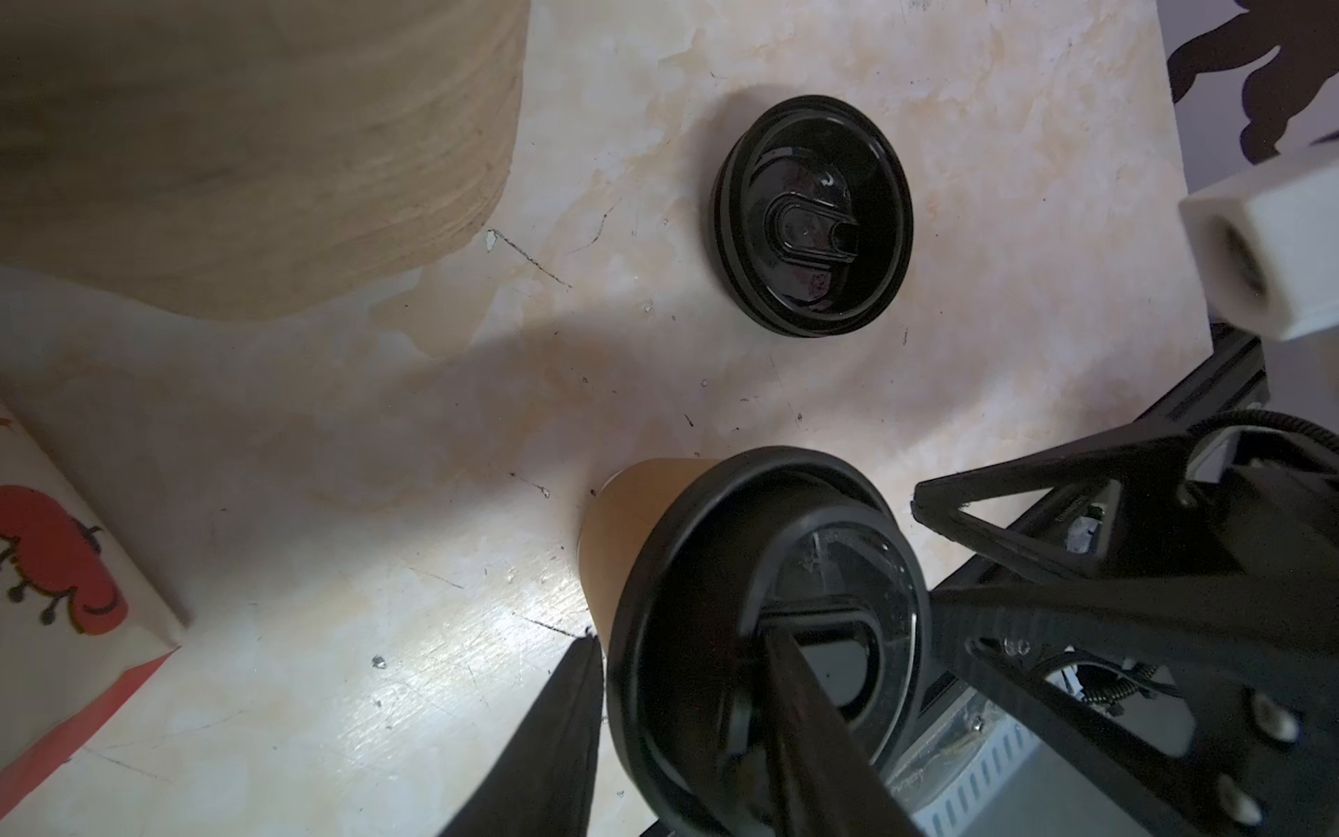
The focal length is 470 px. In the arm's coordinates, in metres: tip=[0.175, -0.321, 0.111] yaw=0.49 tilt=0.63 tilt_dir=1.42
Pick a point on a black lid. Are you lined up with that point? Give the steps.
Black lid: at (811, 196)
Going straight down, the gripper lands at: (675, 666)
Offset right in the picture ≈ 0.103 m
Offset up in the picture ≈ 0.140 m
Picture right, in the arm's axes = (cos(yaw), sin(yaw)) = (cos(0.49), sin(0.49)) = (0.882, 0.471)
Picture up, in the arm's axes = (-sin(yaw), cos(yaw)) = (-0.471, 0.882)
Move = offset right · picture right + offset up · picture up = 0.103 · (0.882, 0.471) + 0.140 · (-0.471, 0.882) = (0.025, 0.172) m
Goal = tip + move = (0.175, -0.321) + (0.025, 0.172) = (0.200, -0.149) m
Length of the move = √(0.025² + 0.172²) = 0.174 m
Lined up (within 0.02 m)? 0.174 ≥ 0.02, so no
